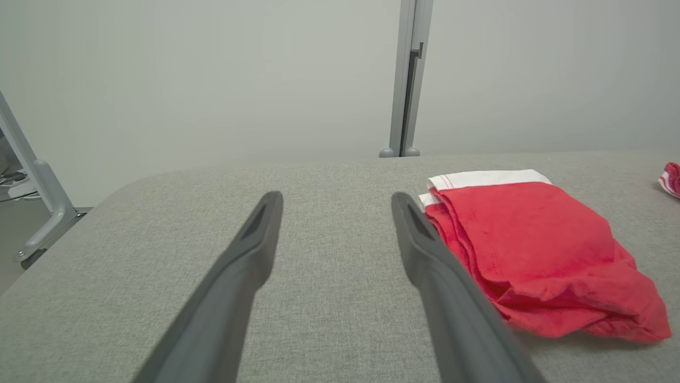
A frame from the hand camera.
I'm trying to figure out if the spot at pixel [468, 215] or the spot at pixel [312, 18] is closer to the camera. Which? spot at pixel [468, 215]
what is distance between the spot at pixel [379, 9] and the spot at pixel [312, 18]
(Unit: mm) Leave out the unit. 146
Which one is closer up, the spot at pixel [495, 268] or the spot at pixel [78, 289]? spot at pixel [495, 268]
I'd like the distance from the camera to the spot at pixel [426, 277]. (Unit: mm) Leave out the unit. 76
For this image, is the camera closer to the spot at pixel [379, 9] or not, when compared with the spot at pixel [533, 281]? no
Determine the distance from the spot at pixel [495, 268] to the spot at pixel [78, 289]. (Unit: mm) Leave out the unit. 364
